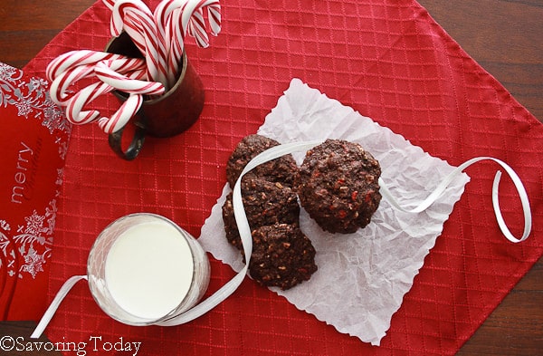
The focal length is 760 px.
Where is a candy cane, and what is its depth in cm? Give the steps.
Position in the image: (84, 72)
Edges: (51, 83), (142, 60)
Size in pixels = √((142 − 51)² + (83 − 60)²) = 94 px
True size ≈ 6.3 cm
Distance = focal length × true size ÷ size in pixels = 760 × 6.3 ÷ 94 = 50.9 cm
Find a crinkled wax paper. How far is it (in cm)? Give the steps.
Position in the image: (371, 249)
Edges: (333, 101), (378, 343)
Size in pixels = √((378 − 333)² + (343 − 101)²) = 246 px
True size ≈ 19.1 cm
Distance = focal length × true size ÷ size in pixels = 760 × 19.1 ÷ 246 = 59.0 cm
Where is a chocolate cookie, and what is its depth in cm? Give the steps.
Position in the image: (339, 186)
Edges: (329, 139), (349, 232)
Size in pixels = √((349 − 329)² + (232 − 139)²) = 95 px
True size ≈ 6.8 cm
Distance = focal length × true size ÷ size in pixels = 760 × 6.8 ÷ 95 = 54.4 cm
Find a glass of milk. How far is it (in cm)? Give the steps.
Position in the image: (147, 270)
Edges: (87, 267), (209, 272)
Size in pixels = √((209 − 87)² + (272 − 267)²) = 122 px
True size ≈ 8.7 cm
Distance = focal length × true size ÷ size in pixels = 760 × 8.7 ÷ 122 = 54.2 cm
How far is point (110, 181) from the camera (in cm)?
60.4
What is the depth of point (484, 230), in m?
0.59
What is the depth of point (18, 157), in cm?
55.9
